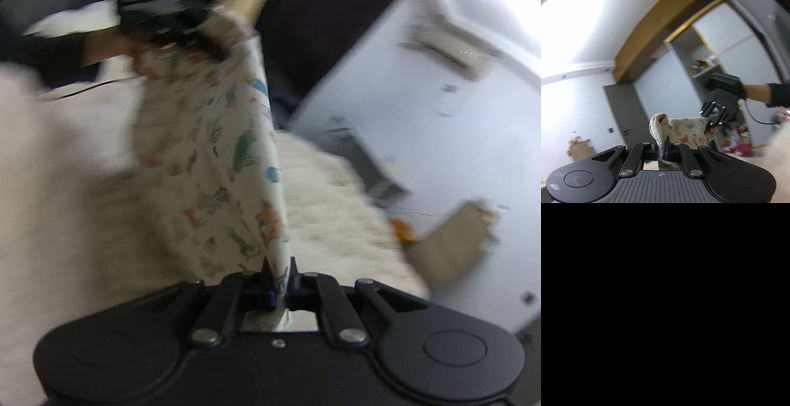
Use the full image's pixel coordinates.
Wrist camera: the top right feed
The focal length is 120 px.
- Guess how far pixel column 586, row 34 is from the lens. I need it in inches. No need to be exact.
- About 53 in.
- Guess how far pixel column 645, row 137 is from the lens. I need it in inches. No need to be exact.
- About 103 in.
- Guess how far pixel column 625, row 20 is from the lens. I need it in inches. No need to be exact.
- About 58 in.
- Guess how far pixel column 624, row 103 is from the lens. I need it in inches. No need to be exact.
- About 101 in.
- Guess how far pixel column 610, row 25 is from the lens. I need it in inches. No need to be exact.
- About 56 in.
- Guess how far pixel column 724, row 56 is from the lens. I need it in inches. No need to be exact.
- About 44 in.
